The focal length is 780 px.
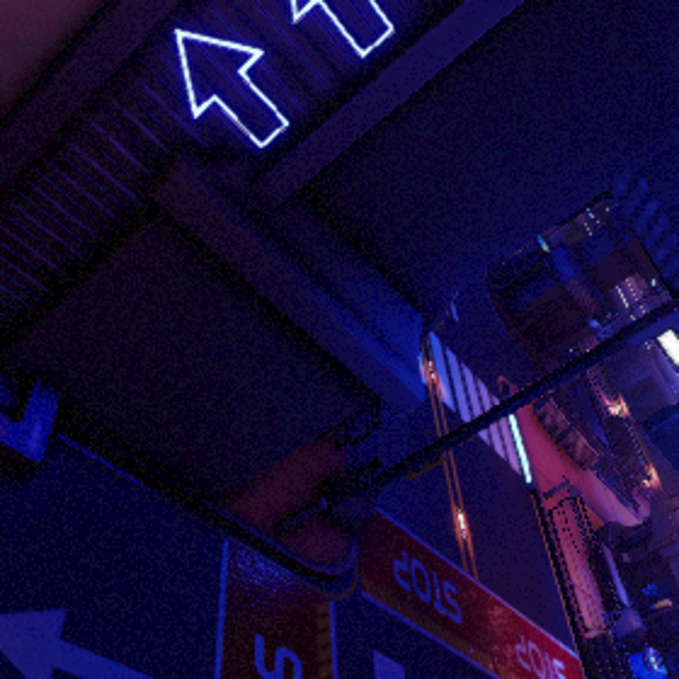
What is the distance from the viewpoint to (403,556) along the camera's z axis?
16554 mm

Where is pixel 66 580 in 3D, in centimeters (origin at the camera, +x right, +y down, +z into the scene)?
(-336, 302, 934)

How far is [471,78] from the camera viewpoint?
28.7ft

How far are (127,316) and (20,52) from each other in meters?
3.01

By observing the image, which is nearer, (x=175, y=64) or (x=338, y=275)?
(x=175, y=64)

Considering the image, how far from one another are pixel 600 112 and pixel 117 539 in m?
8.03

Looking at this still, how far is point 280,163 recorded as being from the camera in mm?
8928

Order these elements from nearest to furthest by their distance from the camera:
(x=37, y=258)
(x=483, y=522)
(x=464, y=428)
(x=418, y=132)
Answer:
1. (x=418, y=132)
2. (x=37, y=258)
3. (x=464, y=428)
4. (x=483, y=522)

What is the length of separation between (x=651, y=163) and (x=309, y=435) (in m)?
6.61

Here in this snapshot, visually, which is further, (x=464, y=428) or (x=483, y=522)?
(x=483, y=522)

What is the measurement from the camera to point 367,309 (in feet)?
33.2

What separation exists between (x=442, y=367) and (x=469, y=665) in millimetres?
11897

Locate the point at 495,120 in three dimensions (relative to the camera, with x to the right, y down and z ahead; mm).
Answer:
(1756, -2362, 9037)

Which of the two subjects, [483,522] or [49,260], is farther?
[483,522]

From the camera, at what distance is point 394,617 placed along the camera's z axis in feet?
48.6

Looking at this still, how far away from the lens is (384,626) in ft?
47.0

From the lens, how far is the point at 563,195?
964cm

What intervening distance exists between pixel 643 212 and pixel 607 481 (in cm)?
2772

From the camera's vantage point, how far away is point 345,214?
9.66 m

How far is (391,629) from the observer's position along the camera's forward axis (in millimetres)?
14484

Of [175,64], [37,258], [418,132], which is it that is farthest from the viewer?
[37,258]

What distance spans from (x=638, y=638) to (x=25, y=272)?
893 inches

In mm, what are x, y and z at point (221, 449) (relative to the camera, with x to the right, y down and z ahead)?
(-1729, 1695, 11422)
